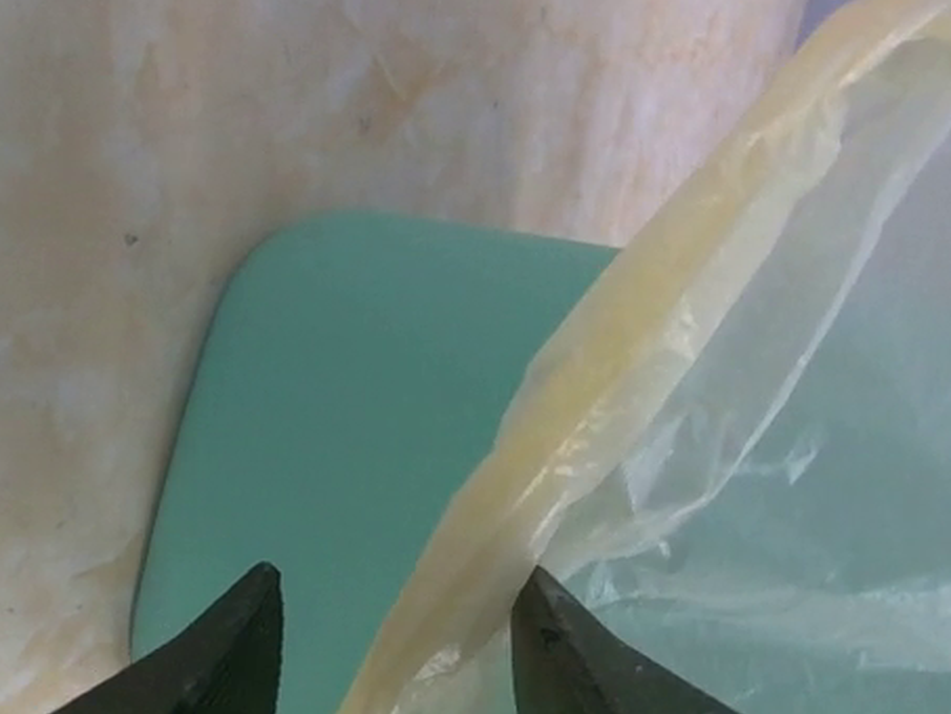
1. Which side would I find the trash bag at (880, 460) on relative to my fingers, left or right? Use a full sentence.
To bring the tool in line with the trash bag, nudge it right.
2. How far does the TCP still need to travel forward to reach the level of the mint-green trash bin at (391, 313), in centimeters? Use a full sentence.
Ignoring sideways offset, the mint-green trash bin is ahead of the fingertips along the tool axis by 10.0 cm.
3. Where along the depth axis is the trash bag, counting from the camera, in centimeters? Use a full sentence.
The range from the camera to the trash bag is 19.4 cm.
